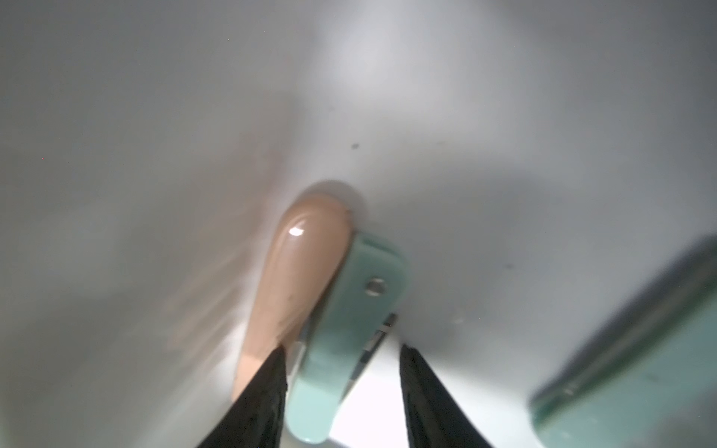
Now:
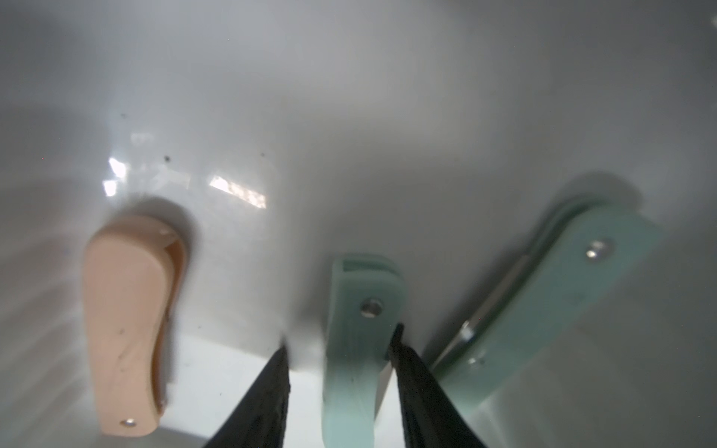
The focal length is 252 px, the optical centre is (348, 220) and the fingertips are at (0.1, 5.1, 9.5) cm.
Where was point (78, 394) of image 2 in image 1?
[223, 356]
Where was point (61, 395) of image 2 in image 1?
[215, 354]
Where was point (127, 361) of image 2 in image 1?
[282, 327]
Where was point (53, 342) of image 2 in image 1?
[229, 302]
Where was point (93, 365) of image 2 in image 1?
[248, 330]
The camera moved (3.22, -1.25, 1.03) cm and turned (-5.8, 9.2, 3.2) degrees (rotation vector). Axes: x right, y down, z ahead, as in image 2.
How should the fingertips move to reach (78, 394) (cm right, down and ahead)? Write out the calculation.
Same point in image 1: (223, 356)
Lens distortion: small
Without the rotation = (223, 356) rotated by (5.8, -9.2, -3.2) degrees = (184, 344)
Parallax in x = 184 - 78 = 106 px
Pixels from centre = 184 - 348 = -164 px
Depth = (focal length · move right - pixels from centre · move ahead) / parallax = (252 · 3.22 - (-164) · 1.03) / 106 = (811.44 - (-168.92)) / 106 = 980.36 / 106 = 9.2 cm
Right of the camera ≈ -9.9 cm
Down from the camera ≈ 6.0 cm
Offset = (right, down, depth) - fingertips = (-9.9, 6.0, 9.2) - (0.1, 5.1, 9.5) = (-10.0, 0.9, -0.3) cm
Between the fingers? no
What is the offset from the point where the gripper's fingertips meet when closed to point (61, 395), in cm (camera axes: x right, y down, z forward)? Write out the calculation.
Same point in image 1: (215, 354)
Lens distortion: small
Without the rotation = (215, 354) rotated by (5.8, -9.2, -3.2) degrees = (175, 343)
Parallax in x = 175 - 61 = 114 px
Pixels from centre = 175 - 348 = -173 px
Depth = (focal length · move right - pixels from centre · move ahead) / parallax = (252 · 3.22 - (-173) · 1.03) / 114 = (811.44 - (-178.19)) / 114 = 989.63 / 114 = 8.7 cm
Right of the camera ≈ -9.9 cm
Down from the camera ≈ 5.7 cm
Offset = (right, down, depth) - fingertips = (-9.9, 5.7, 8.7) - (0.1, 5.1, 9.5) = (-10.0, 0.6, -0.8) cm
Between the fingers? no
